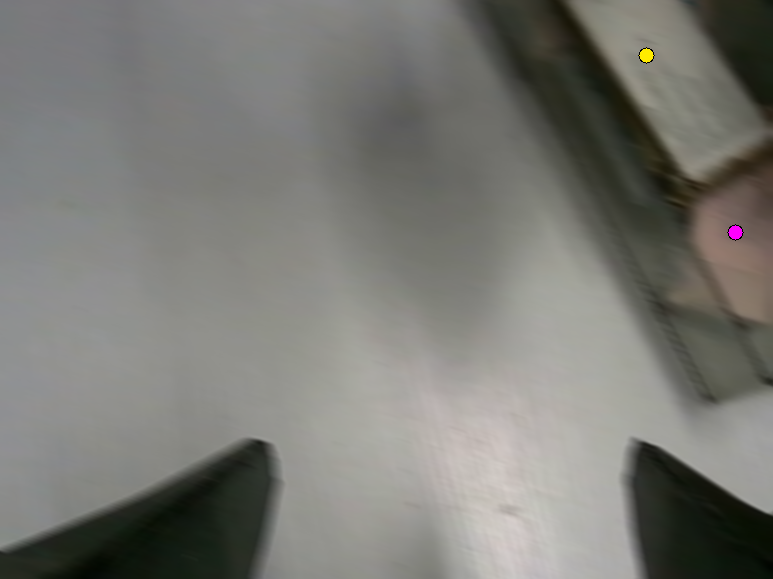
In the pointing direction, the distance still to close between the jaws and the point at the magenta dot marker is 16.5 cm.
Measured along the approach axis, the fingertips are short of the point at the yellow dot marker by 21.5 cm.
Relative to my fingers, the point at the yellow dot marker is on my right.
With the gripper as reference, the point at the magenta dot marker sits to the right.
